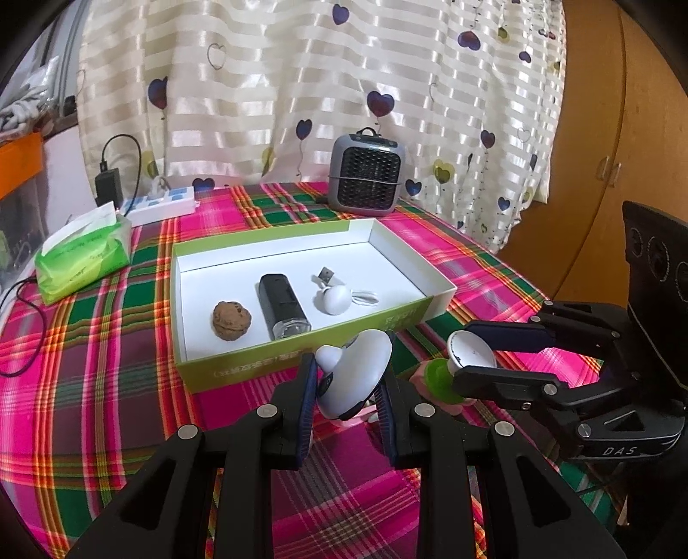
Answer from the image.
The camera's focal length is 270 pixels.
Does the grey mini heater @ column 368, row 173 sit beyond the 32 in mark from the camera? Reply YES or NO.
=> NO
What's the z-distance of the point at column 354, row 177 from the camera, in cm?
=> about 38.3 cm
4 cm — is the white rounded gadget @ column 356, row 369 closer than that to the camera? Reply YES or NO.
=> NO
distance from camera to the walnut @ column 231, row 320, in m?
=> about 0.176 m
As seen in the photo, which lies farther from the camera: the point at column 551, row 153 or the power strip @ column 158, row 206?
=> the point at column 551, row 153
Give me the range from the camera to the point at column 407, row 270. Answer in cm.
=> about 29.3 cm
